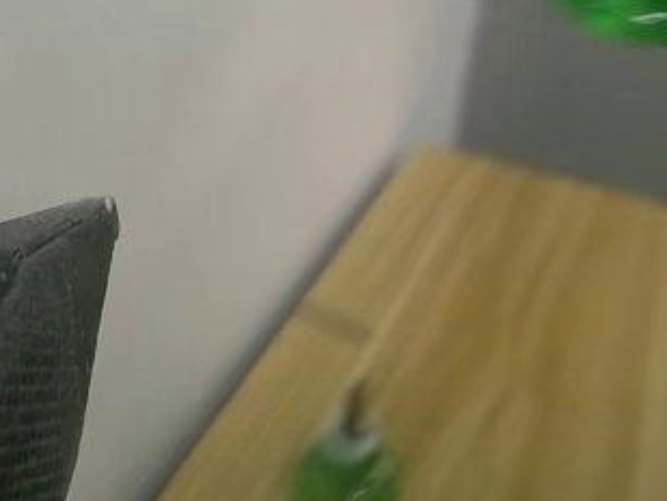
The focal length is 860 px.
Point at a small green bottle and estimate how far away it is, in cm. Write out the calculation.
Pixel: (346, 486)
Edges: (296, 468), (399, 481)
Span in pixels = sqrt((399 - 296)^2 + (481 - 468)^2) = 104 px
True span ≈ 4.0 cm
Distance from the camera = focal length * true span / span in pixels = 860 * 4.0 / 104 = 33.1 cm
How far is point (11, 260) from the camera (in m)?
0.076
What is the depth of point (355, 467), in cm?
32.3
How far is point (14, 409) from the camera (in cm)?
7.0
